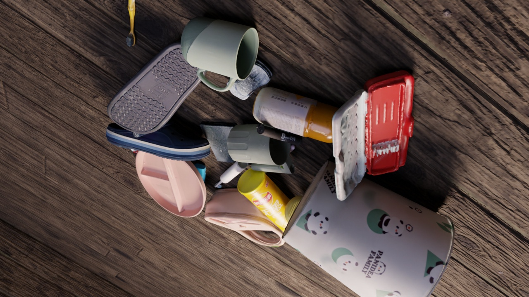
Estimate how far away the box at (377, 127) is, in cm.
61.0
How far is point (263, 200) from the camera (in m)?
0.86
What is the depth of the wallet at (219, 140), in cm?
86.4
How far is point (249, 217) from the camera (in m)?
0.99
